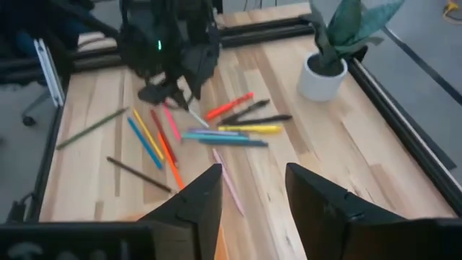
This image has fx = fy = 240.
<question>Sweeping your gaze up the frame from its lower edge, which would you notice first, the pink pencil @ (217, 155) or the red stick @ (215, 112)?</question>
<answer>The pink pencil</answer>
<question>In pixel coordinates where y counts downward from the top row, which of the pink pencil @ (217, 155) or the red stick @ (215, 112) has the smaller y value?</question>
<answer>The red stick</answer>
